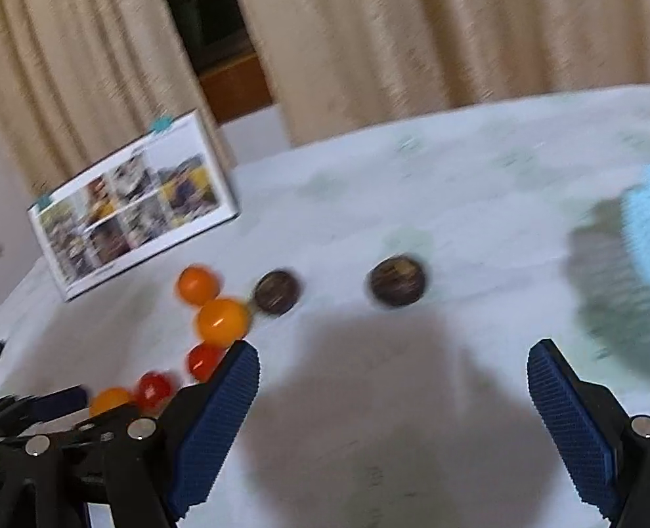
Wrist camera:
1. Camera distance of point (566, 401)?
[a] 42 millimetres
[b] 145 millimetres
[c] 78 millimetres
[c] 78 millimetres
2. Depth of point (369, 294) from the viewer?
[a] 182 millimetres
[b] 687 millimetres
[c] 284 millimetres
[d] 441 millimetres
[c] 284 millimetres
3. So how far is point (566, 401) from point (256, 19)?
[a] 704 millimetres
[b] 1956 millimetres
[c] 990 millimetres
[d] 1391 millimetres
[a] 704 millimetres
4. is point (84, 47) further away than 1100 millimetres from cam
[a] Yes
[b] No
[b] No
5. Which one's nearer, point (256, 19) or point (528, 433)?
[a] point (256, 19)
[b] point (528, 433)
[b] point (528, 433)
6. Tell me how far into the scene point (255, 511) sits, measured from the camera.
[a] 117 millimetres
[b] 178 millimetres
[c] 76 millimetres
[b] 178 millimetres
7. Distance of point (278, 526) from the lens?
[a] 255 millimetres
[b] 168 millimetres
[b] 168 millimetres
